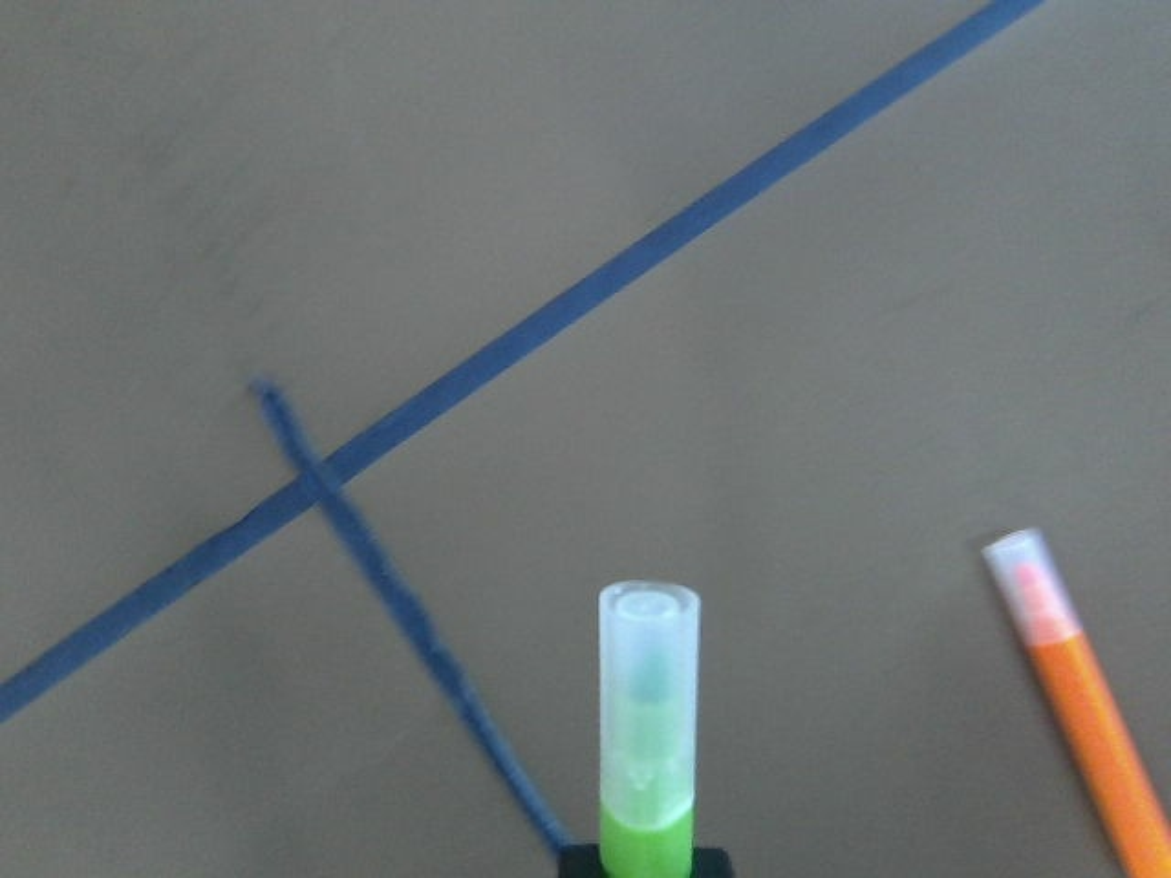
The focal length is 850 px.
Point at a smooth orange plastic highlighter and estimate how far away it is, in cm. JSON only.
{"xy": [1067, 666], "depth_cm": 27.0}
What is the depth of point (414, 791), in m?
0.256
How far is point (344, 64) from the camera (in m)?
0.256
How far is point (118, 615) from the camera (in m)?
0.249
